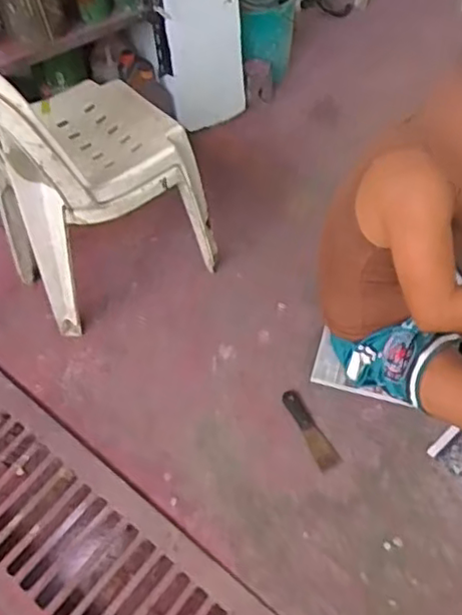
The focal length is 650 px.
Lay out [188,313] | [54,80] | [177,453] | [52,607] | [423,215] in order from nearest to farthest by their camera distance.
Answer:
[423,215] → [52,607] → [177,453] → [188,313] → [54,80]

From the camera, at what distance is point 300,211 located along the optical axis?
1868mm

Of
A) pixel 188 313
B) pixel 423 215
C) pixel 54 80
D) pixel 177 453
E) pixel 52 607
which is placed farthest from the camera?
pixel 54 80

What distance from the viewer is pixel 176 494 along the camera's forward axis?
56.88 inches

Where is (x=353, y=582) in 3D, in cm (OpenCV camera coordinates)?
(23.9, 53.6, 130.1)

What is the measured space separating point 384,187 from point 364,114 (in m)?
1.30

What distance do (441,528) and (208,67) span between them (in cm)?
150.0

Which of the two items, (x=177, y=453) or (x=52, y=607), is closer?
(x=52, y=607)

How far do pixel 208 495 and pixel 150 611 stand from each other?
24.9 centimetres

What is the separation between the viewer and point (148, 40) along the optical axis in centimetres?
208.9

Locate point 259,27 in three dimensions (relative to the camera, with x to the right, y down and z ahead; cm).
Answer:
(9.5, -95.3, 217.1)

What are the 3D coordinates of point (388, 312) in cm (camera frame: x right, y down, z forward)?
(33.8, 0.9, 139.7)

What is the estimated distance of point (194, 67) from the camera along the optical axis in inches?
81.17

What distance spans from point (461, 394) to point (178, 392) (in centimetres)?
66.4

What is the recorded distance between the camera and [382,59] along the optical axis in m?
2.44

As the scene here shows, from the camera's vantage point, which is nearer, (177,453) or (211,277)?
(177,453)

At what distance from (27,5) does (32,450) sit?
3.825 ft

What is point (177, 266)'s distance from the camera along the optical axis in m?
1.83

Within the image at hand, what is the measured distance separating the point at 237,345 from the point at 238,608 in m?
0.61

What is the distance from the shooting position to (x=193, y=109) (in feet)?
7.15

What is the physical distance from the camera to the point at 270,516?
140.7 centimetres

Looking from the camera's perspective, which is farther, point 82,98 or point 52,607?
point 82,98

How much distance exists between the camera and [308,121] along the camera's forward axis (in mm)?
2356
